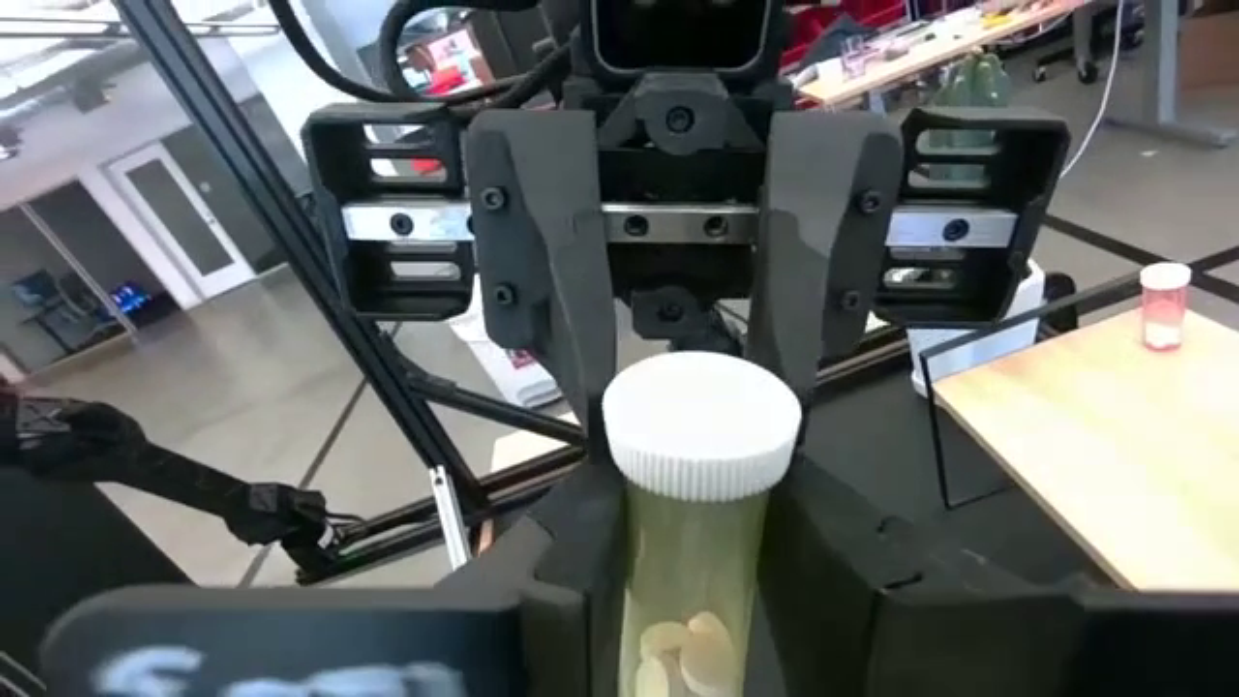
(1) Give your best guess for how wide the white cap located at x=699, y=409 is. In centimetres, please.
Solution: 2.7 cm
